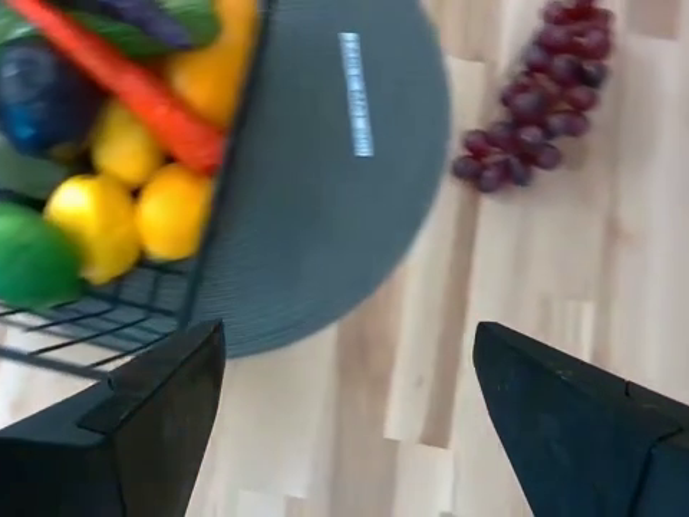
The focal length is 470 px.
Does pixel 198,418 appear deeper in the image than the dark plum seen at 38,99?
No.
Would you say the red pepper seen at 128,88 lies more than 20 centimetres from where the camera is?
Yes.
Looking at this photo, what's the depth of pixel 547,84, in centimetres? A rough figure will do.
32 centimetres.
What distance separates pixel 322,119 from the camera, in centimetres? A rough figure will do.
34 centimetres.
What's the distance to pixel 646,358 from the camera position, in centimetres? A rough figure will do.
33 centimetres.
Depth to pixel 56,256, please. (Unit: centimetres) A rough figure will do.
24 centimetres.
